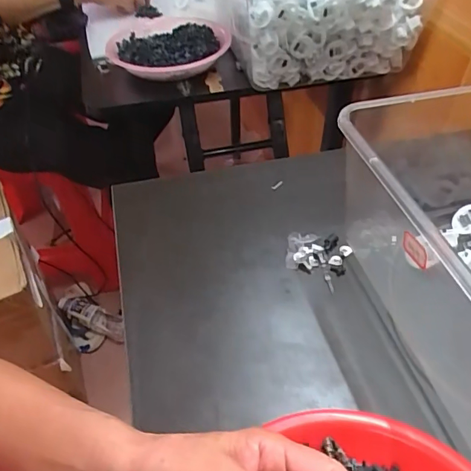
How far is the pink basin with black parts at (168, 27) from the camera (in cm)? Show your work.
Edges: (105, 47), (229, 46)
True size ~ 19.5 cm
Apparent size = sqrt((229 - 105)**2 + (47 - 46)**2) = 124 px
Focal length ~ 460 px
Depth = focal length * true size / apparent size = 460 * 19.5 / 124 = 72.3 cm
